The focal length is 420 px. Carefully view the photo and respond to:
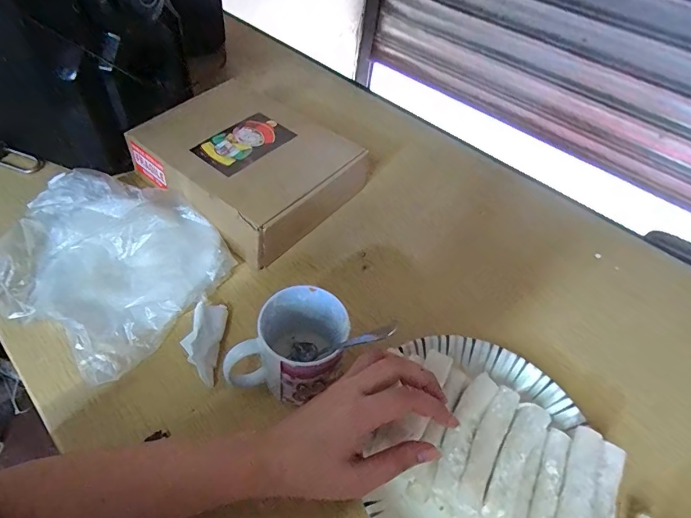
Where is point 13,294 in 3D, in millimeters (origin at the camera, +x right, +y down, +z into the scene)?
(-380, 41, 438)

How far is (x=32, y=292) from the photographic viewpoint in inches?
17.45

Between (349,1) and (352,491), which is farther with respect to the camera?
(349,1)

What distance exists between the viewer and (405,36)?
4.182 feet

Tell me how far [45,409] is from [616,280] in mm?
659

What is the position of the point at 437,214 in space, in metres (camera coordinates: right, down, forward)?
(0.128, -0.063, 0.614)

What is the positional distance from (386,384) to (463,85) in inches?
46.93

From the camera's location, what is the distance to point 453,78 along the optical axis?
4.240ft

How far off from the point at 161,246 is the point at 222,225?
85 mm

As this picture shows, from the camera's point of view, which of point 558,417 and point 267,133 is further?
point 267,133

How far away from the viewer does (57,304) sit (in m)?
0.42

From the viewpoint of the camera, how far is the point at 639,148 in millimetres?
1073

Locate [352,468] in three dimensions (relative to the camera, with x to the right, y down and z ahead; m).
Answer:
(0.003, 0.150, 0.300)

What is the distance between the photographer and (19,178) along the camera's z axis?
2.369 ft

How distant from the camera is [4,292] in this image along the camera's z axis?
433 mm

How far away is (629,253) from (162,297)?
0.59 m

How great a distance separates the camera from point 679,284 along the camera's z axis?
1.805 ft

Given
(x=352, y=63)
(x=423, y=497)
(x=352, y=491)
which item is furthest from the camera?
(x=352, y=63)

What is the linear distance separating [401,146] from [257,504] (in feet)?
1.81

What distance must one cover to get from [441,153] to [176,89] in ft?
1.48

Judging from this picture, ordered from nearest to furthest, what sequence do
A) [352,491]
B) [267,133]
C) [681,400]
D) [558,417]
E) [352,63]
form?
[352,491], [558,417], [681,400], [267,133], [352,63]

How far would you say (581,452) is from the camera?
1.191 feet

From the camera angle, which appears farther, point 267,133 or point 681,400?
point 267,133
